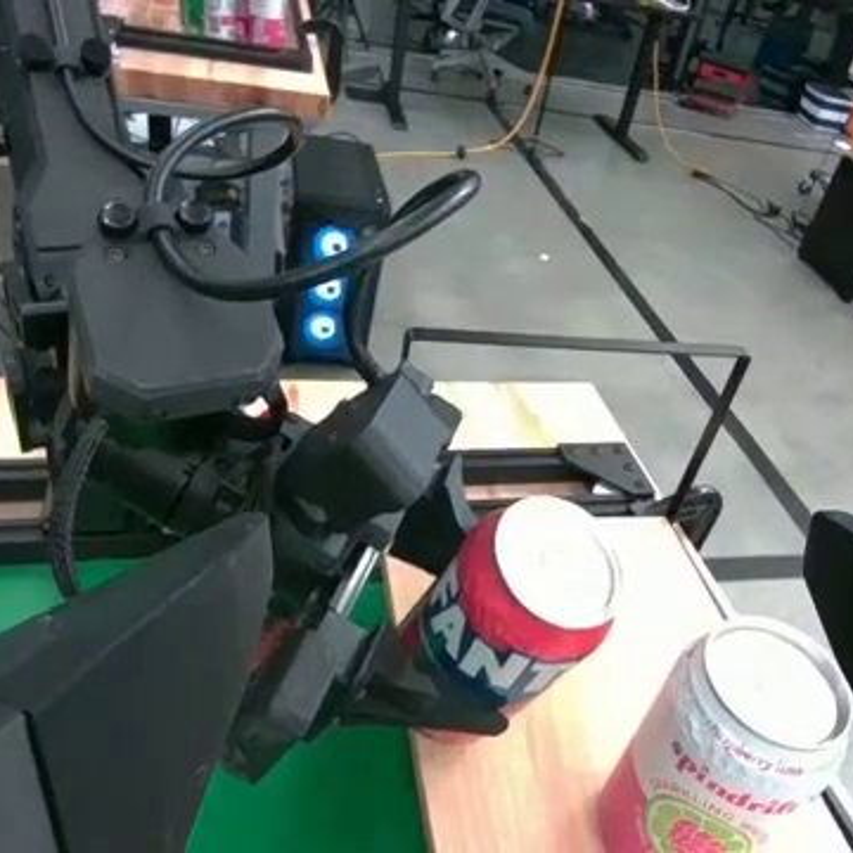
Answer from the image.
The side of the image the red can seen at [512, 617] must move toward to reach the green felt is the left.
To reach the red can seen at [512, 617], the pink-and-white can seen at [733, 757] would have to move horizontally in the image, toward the left.
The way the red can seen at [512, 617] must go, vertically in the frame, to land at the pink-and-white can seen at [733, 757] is down.
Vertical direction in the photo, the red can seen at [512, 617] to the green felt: down.
